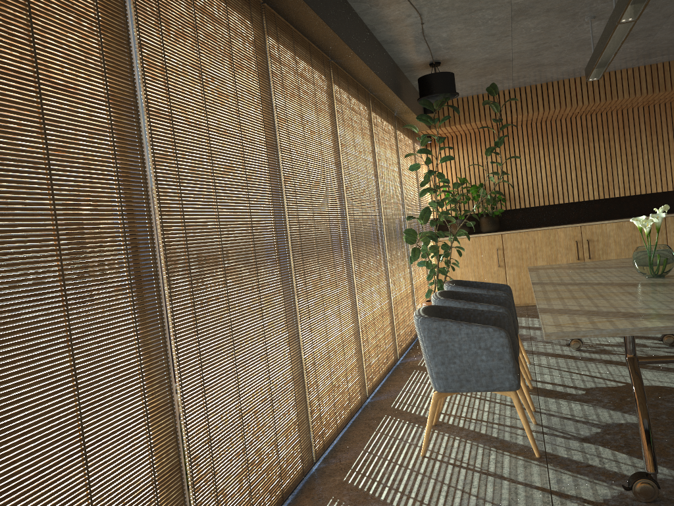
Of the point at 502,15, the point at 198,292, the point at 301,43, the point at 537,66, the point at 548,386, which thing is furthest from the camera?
the point at 537,66

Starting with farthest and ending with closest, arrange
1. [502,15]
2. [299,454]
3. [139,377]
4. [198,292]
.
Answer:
[502,15], [299,454], [198,292], [139,377]

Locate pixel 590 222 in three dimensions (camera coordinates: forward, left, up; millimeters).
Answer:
(9618, -4181, 504)

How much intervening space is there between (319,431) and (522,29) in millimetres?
4778

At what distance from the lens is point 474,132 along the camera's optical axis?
34.8 feet

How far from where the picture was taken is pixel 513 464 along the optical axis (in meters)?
3.58

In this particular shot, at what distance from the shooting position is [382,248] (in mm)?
6403

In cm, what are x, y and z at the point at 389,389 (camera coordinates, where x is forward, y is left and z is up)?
(558, -51, -131)

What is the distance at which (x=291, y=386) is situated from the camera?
3621 mm

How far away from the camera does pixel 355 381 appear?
194 inches

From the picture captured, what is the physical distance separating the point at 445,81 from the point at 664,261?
359 cm

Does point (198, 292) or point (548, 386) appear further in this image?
point (548, 386)

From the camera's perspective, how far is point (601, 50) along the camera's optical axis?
205 inches

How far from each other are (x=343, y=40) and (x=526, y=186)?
6405 millimetres

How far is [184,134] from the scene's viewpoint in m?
2.71

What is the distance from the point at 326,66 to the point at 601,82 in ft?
18.2

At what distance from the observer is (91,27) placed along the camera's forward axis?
85.3 inches

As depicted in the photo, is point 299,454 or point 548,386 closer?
point 299,454

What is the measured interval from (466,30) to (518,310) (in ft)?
15.9

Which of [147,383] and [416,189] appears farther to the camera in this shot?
[416,189]

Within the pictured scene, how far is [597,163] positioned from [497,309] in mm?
6510

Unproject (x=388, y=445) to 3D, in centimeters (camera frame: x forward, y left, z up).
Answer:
(415, -36, -136)

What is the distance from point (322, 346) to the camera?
168 inches
